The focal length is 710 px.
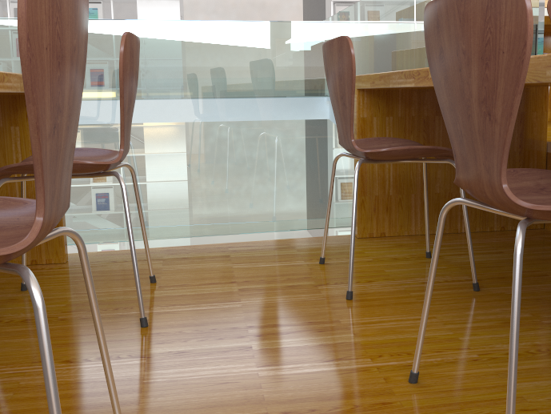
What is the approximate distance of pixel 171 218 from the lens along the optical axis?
2.58 metres

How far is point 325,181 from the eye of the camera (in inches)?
105

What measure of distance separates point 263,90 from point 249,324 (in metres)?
1.11

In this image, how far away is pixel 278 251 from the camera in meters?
2.48

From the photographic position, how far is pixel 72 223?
8.24 feet

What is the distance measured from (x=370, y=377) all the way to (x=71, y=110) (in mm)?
792

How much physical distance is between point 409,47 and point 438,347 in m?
1.47

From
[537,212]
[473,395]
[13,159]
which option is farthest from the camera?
[13,159]

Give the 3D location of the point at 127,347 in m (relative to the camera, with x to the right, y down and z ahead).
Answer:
(-0.32, 0.31, 1.59)

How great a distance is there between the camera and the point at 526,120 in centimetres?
267

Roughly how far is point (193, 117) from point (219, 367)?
4.19 ft

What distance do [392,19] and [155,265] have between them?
306 centimetres

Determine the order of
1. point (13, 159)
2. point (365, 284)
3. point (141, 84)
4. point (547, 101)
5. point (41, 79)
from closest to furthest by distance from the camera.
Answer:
1. point (41, 79)
2. point (365, 284)
3. point (13, 159)
4. point (141, 84)
5. point (547, 101)

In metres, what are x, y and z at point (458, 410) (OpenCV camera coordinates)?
(0.32, 0.35, 1.21)

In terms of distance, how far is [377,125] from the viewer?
261cm

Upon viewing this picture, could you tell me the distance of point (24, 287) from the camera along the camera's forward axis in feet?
6.80

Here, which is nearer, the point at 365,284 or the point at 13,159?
the point at 365,284

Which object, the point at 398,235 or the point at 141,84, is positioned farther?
the point at 398,235

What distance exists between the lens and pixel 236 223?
2.63 metres

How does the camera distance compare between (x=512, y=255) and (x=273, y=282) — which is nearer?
(x=273, y=282)

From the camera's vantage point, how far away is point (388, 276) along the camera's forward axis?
2.11 meters

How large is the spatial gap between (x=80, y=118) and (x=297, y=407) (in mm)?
1545

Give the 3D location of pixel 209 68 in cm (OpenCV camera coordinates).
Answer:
(-23, -49, 252)
